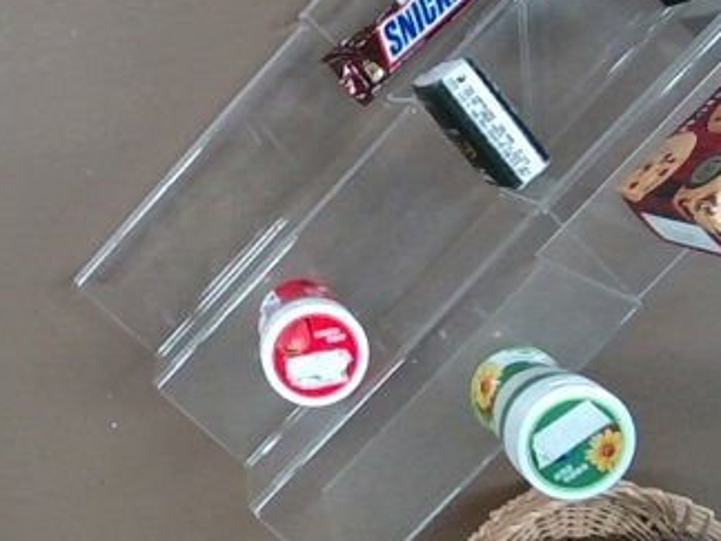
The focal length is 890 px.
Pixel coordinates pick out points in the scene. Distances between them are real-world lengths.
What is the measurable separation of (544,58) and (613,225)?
15.4 centimetres

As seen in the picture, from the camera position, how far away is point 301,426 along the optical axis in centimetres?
54.8

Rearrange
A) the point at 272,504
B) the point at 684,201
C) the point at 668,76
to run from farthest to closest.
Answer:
the point at 272,504, the point at 668,76, the point at 684,201

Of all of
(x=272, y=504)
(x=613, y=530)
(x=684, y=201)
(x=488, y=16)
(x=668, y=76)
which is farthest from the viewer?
(x=613, y=530)

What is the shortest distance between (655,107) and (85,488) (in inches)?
17.34

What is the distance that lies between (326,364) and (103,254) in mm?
252

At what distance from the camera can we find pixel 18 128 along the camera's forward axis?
0.563 metres

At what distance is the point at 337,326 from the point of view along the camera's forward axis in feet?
1.286

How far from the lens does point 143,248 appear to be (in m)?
0.591

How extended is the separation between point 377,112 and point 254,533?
12.22 inches

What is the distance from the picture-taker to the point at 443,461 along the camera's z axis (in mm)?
530

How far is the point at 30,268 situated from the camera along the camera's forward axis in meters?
0.580

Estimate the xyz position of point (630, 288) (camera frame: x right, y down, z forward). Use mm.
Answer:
(142, 9, 493)

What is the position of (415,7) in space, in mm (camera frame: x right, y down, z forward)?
(30, -147, 497)

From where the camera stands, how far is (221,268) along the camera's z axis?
601 mm

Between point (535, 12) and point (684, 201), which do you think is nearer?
point (684, 201)

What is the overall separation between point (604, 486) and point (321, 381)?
0.409 feet

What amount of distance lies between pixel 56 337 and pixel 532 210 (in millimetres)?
325

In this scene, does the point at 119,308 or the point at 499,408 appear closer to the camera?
the point at 499,408

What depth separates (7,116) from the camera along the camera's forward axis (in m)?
0.561

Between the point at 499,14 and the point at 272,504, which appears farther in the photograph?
the point at 499,14

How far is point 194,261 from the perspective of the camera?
1.964 ft

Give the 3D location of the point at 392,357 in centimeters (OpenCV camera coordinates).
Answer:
(2.0, 5.6, 58.2)
